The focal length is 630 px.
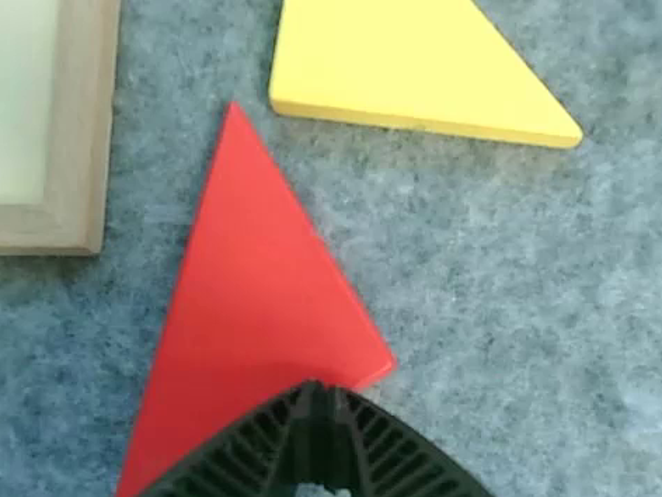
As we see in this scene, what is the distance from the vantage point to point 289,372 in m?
0.129

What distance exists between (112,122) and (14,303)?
0.150ft

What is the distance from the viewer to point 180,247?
143 millimetres

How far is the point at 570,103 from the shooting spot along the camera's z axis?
14.5cm

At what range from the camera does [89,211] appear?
138mm

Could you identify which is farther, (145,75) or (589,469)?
(145,75)

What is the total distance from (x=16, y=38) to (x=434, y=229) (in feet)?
0.346

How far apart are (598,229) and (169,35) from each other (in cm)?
10.8

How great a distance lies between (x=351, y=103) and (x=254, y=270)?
0.042 m

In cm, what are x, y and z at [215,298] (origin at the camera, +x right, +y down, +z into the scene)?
(-2.4, 1.0, 13.3)

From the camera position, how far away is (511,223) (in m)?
0.140

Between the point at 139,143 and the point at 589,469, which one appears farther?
the point at 139,143

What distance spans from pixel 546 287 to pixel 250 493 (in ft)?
0.259

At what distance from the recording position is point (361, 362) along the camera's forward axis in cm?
12.7

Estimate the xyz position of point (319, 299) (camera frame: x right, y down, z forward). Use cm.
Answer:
(-0.2, 1.1, 13.1)

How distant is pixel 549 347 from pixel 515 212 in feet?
0.101

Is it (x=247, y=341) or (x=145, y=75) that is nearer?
(x=247, y=341)

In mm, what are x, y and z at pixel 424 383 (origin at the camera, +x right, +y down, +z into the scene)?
(20, 29, 134)

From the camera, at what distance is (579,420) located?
0.131 meters

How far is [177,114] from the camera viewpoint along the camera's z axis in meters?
0.149

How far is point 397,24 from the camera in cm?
14.2
